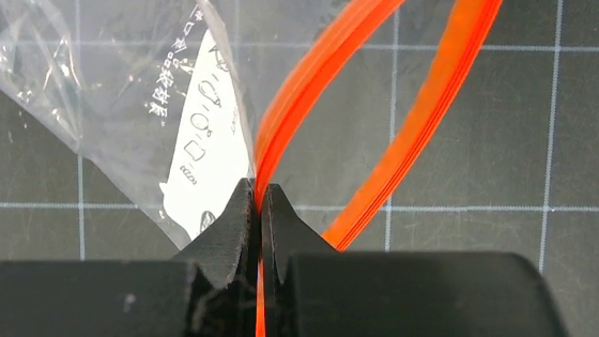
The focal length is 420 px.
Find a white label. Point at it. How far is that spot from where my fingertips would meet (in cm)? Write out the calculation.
Where the fingertips would meet: at (260, 192), depth ≈ 14.9 cm
White label: at (206, 139), depth ≈ 28.1 cm
Ahead = object depth - fingertip depth = 28.1 - 14.9 = 13.2 cm
Right of the fingertips ≈ -3.8 cm
Down from the fingertips ≈ -1.9 cm
Distance = sqrt(ahead^2 + right^2 + down^2) = sqrt(13.2^2 + (-3.8)^2 + (-1.9)^2) = 13.9 cm
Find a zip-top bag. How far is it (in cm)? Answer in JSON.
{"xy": [87, 43], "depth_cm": 27.2}
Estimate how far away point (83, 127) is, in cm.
27.7
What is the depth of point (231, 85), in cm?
27.7
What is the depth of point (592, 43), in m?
0.28
